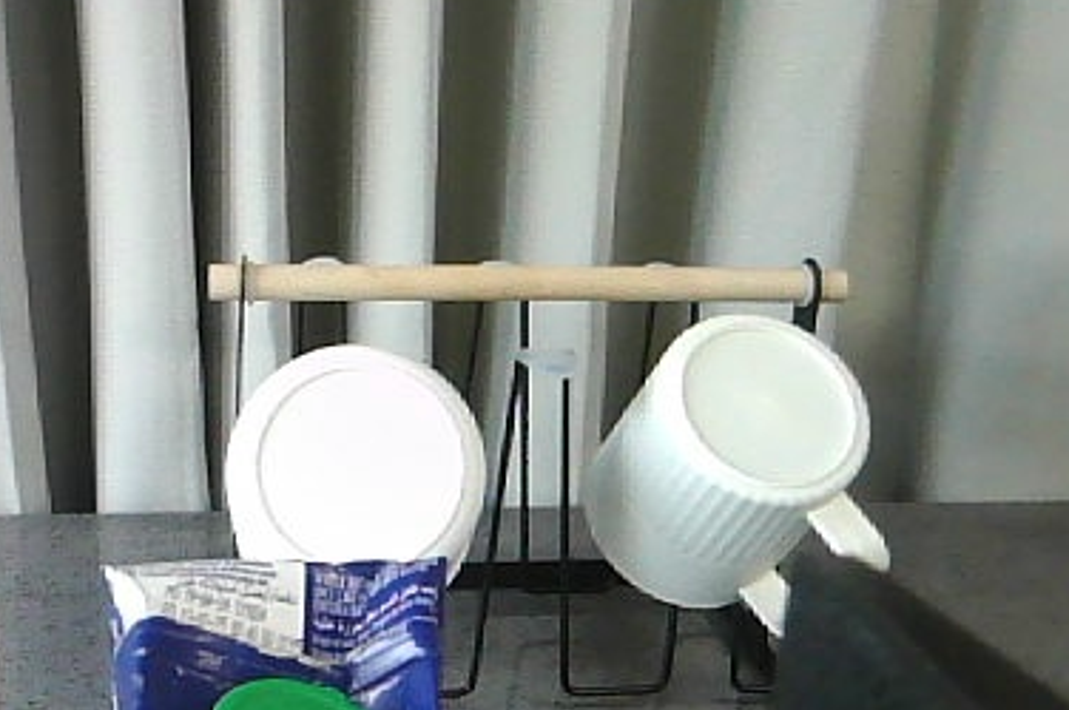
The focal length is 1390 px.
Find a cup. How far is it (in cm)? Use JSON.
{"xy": [734, 452], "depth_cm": 47.5}
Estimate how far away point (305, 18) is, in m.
0.632
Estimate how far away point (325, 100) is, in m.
0.655
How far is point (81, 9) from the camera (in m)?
0.610
